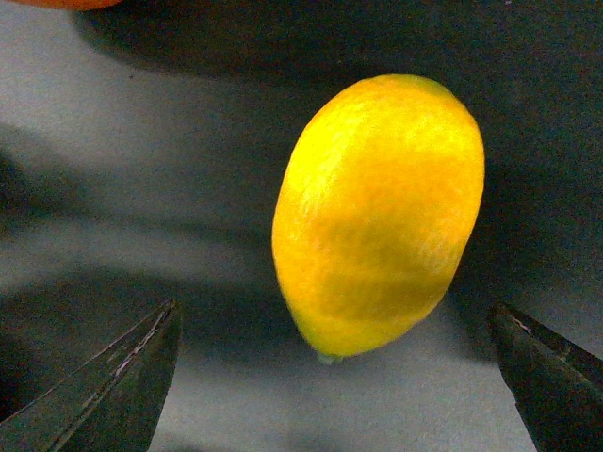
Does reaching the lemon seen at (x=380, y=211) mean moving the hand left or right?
My answer: right.

